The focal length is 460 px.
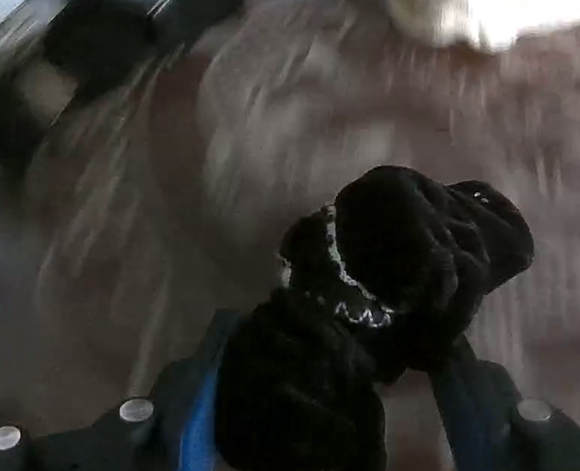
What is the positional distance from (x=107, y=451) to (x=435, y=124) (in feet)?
0.510

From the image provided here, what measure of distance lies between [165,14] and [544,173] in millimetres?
172

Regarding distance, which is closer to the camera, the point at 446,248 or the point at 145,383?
the point at 446,248

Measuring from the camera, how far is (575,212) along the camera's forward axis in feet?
0.465

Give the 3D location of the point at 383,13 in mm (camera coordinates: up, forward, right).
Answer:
(111, 209, 45)

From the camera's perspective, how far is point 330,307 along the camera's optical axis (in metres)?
0.094

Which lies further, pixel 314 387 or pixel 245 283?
pixel 245 283

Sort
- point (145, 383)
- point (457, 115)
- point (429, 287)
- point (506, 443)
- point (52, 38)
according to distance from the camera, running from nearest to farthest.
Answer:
point (506, 443), point (429, 287), point (145, 383), point (457, 115), point (52, 38)

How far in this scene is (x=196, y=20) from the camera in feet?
0.664

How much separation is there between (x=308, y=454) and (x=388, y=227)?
1.97 inches

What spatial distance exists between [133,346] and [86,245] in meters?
0.046

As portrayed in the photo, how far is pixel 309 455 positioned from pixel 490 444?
0.113 ft

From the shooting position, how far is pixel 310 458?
0.083m

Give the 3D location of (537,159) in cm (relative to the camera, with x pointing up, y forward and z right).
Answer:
(2.8, 15.5, 9.3)

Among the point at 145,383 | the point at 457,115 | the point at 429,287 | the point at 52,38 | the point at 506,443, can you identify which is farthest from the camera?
the point at 52,38

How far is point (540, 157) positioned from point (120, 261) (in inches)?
6.28

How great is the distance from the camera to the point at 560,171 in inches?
5.94

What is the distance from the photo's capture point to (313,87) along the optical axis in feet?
0.608

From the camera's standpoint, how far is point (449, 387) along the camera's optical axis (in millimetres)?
87

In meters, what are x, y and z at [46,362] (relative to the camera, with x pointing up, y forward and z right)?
(-0.045, 0.140, -0.085)

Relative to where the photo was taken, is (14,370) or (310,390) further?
(14,370)

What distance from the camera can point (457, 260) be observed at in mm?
94

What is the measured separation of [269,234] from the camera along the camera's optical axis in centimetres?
15.3
